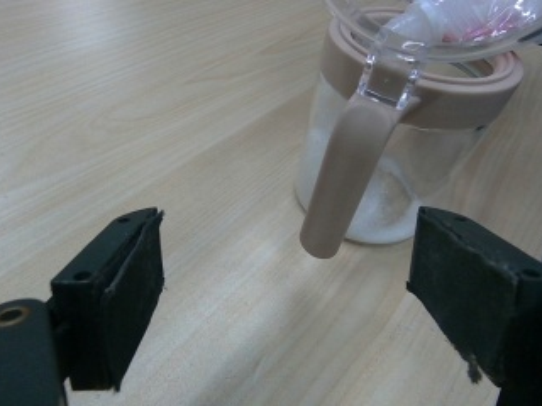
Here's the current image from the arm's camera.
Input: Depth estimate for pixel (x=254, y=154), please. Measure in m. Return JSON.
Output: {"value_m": 0.237}
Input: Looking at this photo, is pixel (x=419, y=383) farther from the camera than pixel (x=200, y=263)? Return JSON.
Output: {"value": false}
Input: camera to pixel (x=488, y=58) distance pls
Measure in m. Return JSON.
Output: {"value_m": 0.153}
